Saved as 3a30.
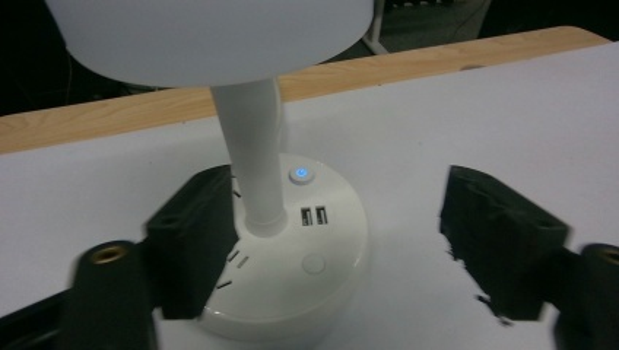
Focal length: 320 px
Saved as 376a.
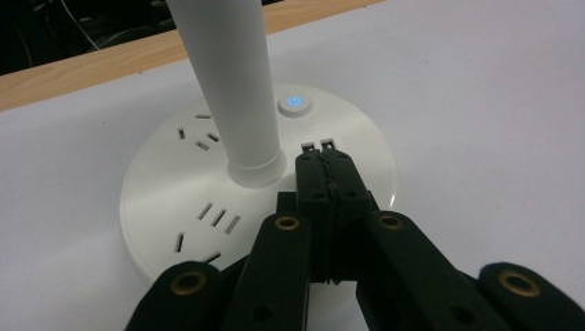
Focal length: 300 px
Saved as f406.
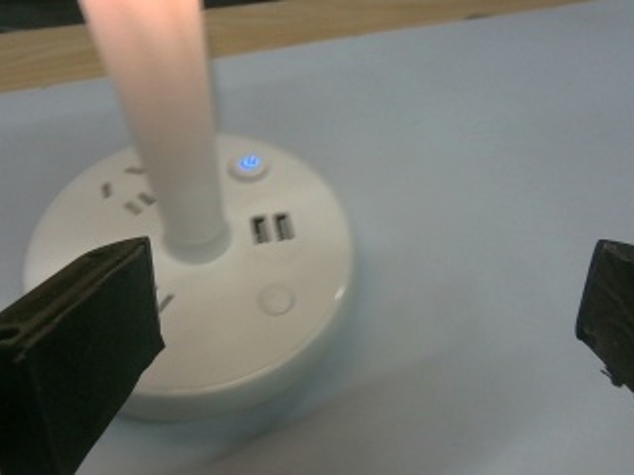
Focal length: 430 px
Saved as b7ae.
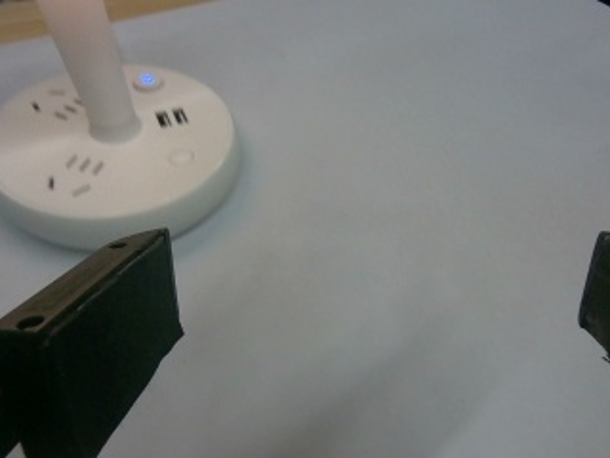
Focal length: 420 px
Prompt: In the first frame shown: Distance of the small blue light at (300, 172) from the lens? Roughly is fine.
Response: about 0.21m

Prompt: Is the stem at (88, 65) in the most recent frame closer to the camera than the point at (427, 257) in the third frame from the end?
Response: no

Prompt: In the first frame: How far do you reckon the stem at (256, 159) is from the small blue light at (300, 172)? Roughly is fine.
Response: about 0.07m

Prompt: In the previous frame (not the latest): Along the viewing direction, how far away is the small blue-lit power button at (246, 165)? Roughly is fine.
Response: about 0.18m

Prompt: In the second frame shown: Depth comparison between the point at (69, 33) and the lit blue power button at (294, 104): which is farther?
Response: the point at (69, 33)

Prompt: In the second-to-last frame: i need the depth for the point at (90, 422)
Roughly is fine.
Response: about 0.07m

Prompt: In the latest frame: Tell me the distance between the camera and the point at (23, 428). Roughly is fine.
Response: about 0.06m

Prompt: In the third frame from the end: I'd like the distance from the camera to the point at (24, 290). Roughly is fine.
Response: about 0.13m

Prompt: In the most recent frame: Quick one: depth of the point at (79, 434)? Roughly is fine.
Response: about 0.07m

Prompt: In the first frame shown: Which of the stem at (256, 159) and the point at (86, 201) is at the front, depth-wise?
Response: the stem at (256, 159)

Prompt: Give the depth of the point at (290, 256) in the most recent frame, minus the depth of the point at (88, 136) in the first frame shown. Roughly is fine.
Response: -0.09m

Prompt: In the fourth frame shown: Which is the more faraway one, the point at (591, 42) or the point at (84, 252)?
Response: the point at (591, 42)

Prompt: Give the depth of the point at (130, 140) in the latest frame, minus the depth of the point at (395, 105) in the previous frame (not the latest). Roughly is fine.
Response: -0.05m

